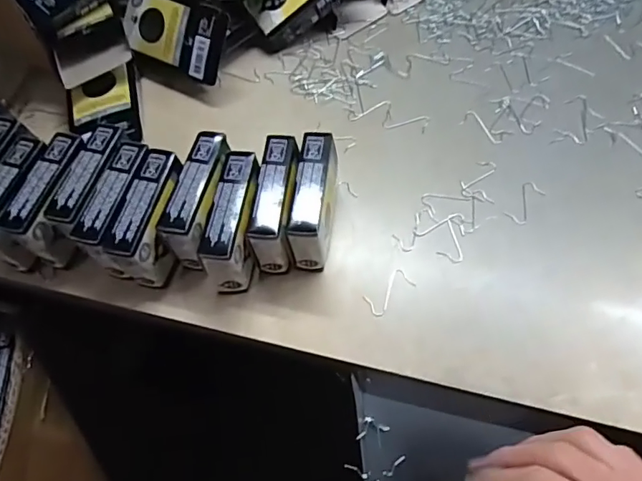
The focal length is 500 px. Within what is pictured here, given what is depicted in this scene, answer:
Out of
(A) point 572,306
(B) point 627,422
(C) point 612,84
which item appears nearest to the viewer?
(B) point 627,422

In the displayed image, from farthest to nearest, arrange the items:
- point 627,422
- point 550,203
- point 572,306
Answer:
1. point 550,203
2. point 572,306
3. point 627,422

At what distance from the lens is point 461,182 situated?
36.2 centimetres

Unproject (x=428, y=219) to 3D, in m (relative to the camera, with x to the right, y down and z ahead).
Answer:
(0.075, -0.015, 0.347)

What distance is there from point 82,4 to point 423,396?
1.213 feet

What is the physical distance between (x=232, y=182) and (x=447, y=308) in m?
0.156

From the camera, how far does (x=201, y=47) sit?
1.250 ft

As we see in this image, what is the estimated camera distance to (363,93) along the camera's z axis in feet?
1.314

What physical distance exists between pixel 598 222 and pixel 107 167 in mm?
327

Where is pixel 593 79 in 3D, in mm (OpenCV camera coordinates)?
(219, -130, 400)

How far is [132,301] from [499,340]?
235mm

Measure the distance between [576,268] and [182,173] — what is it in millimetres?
262

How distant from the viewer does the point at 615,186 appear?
0.356 meters

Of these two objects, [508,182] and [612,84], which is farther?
[612,84]

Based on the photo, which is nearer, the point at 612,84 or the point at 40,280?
the point at 40,280

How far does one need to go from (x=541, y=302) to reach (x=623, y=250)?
0.072 metres

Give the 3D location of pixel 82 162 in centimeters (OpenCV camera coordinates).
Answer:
(-14.8, -4.9, 30.9)

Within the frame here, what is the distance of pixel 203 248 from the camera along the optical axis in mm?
282

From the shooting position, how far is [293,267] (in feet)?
1.084

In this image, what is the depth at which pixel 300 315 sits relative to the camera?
0.319 meters

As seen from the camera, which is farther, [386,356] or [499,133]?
[499,133]

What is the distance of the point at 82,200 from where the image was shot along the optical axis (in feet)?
0.974

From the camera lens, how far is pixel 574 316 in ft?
1.034
